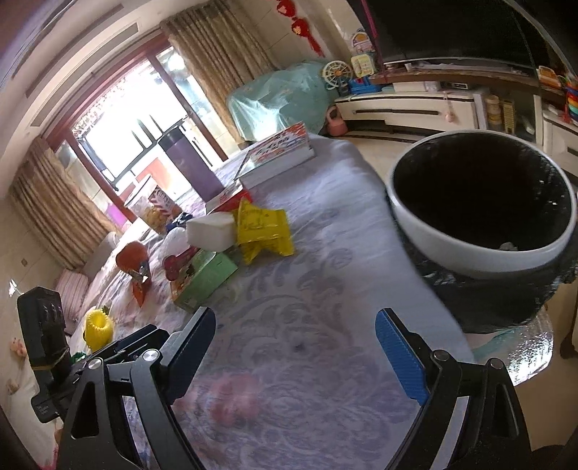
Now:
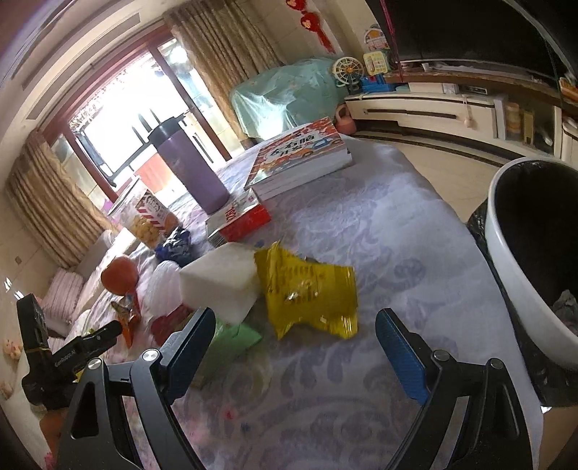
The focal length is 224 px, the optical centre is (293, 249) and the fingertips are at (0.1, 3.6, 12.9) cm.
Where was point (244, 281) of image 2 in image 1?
[227, 223]
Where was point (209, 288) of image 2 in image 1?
[205, 230]
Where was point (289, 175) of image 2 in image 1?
[266, 169]
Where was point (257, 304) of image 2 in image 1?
[236, 248]
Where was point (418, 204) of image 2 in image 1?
[346, 177]
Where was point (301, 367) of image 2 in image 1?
[259, 279]
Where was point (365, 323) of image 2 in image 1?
[299, 248]
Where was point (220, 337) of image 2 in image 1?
[209, 264]
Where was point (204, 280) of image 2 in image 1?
[202, 224]
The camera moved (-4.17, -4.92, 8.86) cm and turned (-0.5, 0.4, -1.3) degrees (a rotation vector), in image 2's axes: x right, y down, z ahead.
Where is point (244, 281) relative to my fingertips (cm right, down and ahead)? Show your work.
Same point in image 1: (227, 223)
Lens distortion: small
With the camera's turn undone = (227, 223) rotated by (0.5, -0.4, 1.3) degrees = (226, 219)
Parallax in y = 219 − 281 = -62 px
Pixels from centre = 219 − 249 = -30 px
Depth = (focal length × move down − pixels from centre × move ahead) ÷ parallax = (224 × (-4.92) − (-30) × 8.86) ÷ (-62) = (-1102.08 − (-265.8)) ÷ (-62) = -836.28 ÷ (-62) = 13.5 cm
Right of the camera = (x − centre x) × depth ÷ focal length = (244 − 293) × 13.5 ÷ 224 = -3.0 cm
Down from the camera = (y − centre y) × depth ÷ focal length = (281 − 249) × 13.5 ÷ 224 = 1.9 cm
From the fingertips = (right, down, depth) − fingertips = (-3.0, 1.9, 13.5) − (0.1, 3.6, 12.9) = (-3.1, -1.7, 0.6) cm
If I closed now, would that point be between the fingertips? maybe
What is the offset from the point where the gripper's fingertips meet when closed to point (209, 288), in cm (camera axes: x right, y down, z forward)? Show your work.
Same point in image 1: (205, 230)
Lens distortion: too large to triangulate
Depth ≈ 13.3 cm
Right of the camera ≈ -5.3 cm
Down from the camera ≈ 2.5 cm
From the fingertips = (right, down, depth) − fingertips = (-5.3, 2.5, 13.3) − (0.1, 3.6, 12.9) = (-5.4, -1.1, 0.4) cm
If I closed now, would that point be between the fingertips? no
